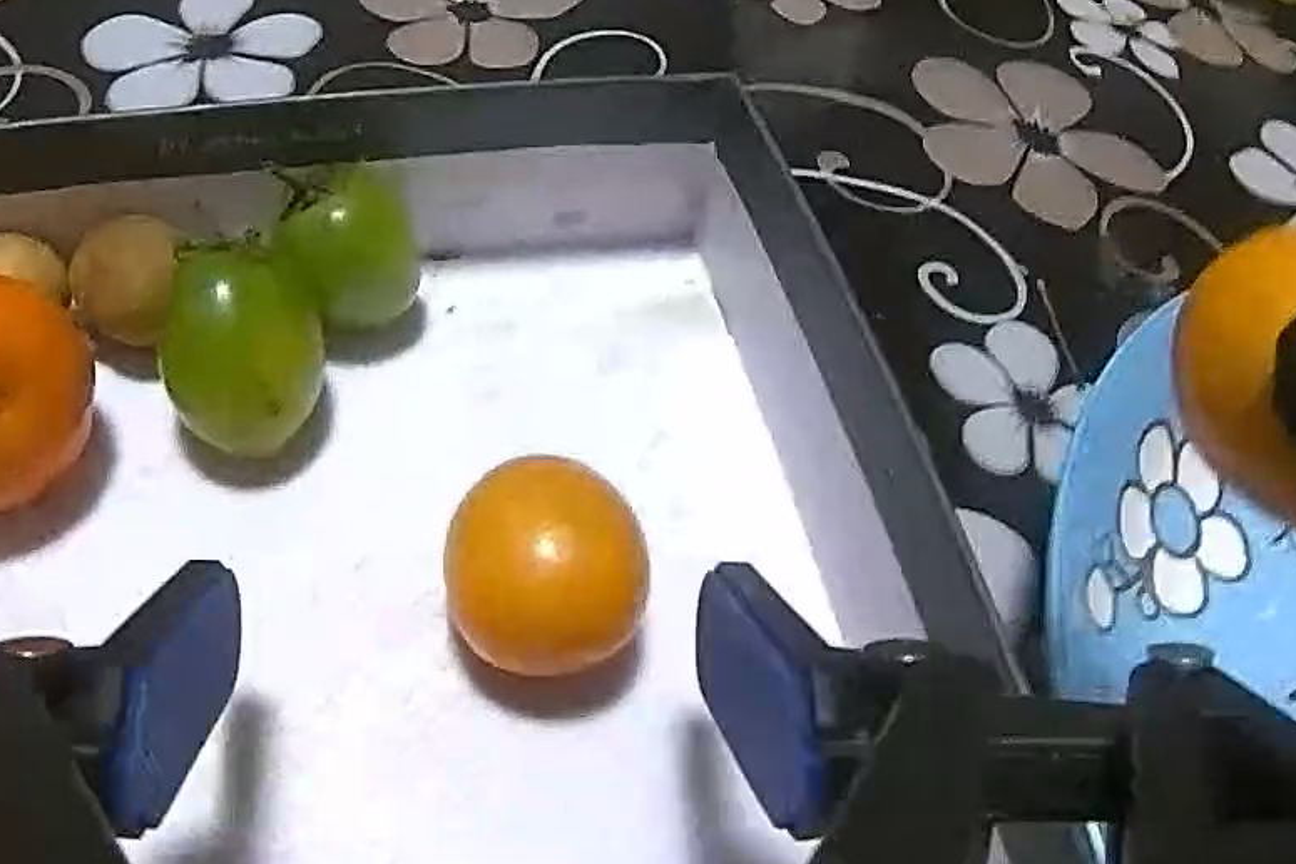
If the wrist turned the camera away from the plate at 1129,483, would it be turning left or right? Left.
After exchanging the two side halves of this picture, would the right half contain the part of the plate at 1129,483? No.
